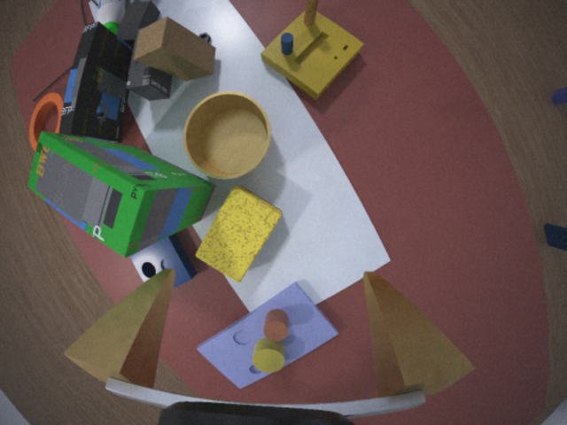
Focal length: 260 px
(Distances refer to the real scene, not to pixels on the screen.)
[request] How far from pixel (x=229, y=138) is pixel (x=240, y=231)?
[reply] 12cm
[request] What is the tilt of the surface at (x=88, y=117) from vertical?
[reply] 0 deg
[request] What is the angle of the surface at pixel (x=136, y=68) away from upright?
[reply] 90 deg
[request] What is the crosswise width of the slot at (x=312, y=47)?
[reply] 1cm
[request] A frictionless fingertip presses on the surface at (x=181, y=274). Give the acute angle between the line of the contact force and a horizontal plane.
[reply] 90 deg
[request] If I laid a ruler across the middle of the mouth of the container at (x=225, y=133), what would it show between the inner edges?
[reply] 9cm
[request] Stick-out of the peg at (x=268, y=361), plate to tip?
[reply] 3cm
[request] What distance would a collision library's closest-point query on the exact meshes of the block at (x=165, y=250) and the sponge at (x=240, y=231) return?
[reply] 3cm
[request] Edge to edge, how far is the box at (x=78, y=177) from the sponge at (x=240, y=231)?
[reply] 2cm
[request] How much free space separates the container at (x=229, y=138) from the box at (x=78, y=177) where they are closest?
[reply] 1cm
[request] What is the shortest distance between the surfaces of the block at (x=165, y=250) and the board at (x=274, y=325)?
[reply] 9cm
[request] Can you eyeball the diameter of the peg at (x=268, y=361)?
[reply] 4cm
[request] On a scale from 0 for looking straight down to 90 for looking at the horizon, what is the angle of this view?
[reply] 7 deg
